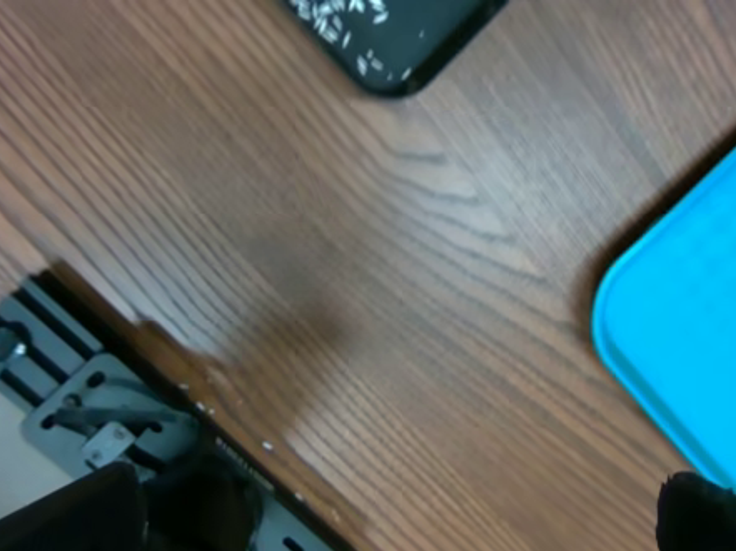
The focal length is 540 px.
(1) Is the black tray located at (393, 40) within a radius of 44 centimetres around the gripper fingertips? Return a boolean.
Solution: true
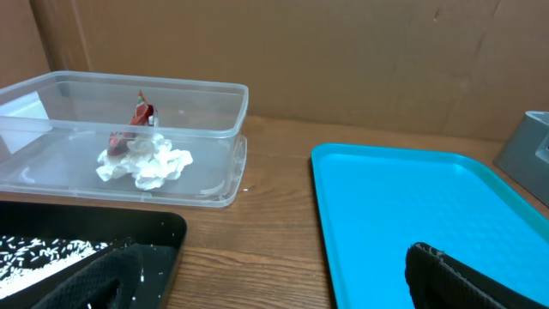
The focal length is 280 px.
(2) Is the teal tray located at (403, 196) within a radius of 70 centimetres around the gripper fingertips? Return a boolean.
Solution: true
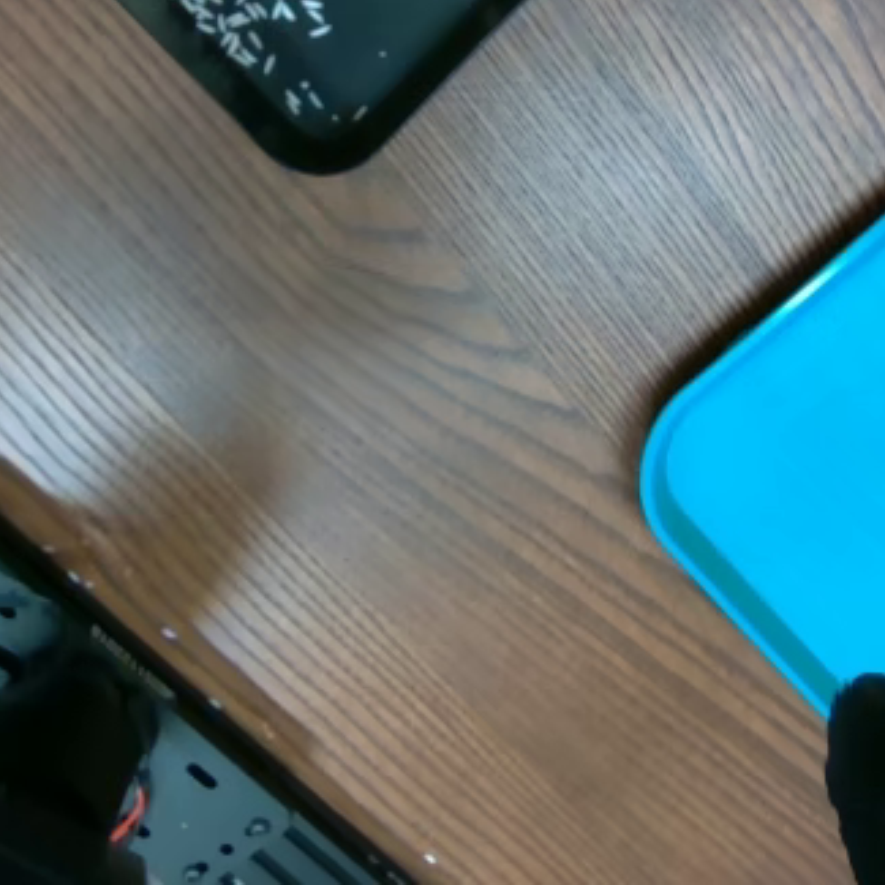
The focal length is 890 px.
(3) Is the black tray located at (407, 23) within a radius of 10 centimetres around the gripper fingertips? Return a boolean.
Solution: false
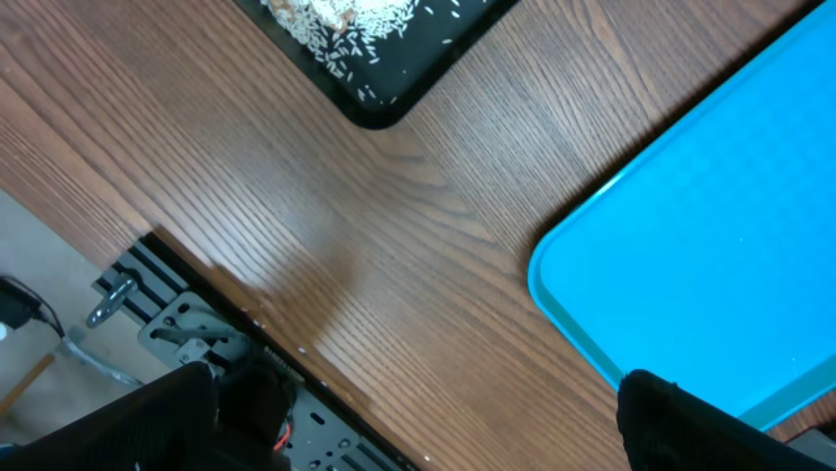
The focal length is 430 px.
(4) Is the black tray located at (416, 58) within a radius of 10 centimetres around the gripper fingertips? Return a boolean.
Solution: false
